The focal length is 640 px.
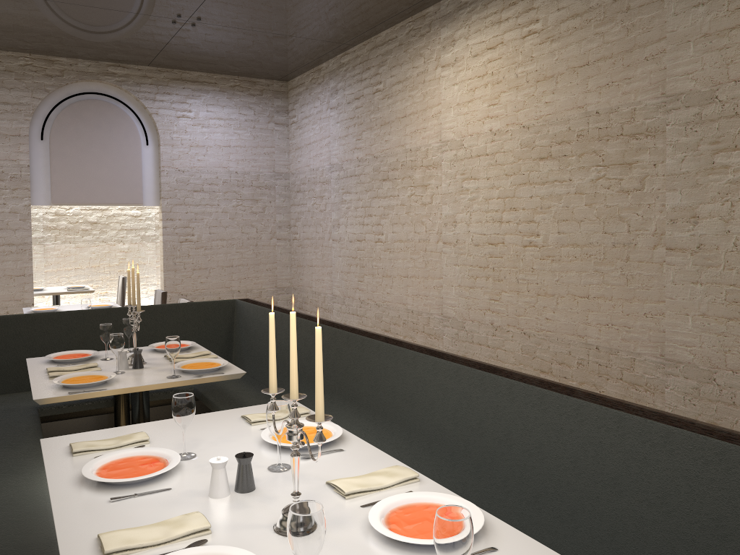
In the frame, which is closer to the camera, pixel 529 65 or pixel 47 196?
pixel 529 65

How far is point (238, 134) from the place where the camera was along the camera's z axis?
31.3ft

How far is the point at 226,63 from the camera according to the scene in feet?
28.7

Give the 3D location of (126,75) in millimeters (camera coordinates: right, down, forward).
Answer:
(-3324, -2394, 8753)

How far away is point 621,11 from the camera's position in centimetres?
459

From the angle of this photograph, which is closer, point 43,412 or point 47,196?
point 43,412

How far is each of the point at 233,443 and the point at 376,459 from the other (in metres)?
0.59

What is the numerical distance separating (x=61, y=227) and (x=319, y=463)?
347 inches

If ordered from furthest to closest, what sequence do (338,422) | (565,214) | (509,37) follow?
(509,37), (565,214), (338,422)

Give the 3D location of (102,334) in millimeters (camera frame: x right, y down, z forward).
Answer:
(-1706, 534, 4091)

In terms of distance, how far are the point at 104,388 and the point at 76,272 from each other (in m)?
7.20

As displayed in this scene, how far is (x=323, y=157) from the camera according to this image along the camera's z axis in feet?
29.2

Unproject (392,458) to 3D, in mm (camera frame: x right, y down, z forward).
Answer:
(82, 749, 2308)

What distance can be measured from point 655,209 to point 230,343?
11.3 feet

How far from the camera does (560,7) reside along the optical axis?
16.7 feet

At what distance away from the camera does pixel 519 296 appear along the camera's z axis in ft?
18.3

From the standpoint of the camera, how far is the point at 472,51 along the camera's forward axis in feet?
19.8

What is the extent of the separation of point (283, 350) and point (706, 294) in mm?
2803

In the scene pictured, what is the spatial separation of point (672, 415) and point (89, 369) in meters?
3.12

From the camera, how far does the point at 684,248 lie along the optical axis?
422cm

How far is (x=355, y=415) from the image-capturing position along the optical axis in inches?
138

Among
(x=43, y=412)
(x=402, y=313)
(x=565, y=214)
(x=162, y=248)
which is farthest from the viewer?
(x=162, y=248)

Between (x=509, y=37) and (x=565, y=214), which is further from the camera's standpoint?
(x=509, y=37)
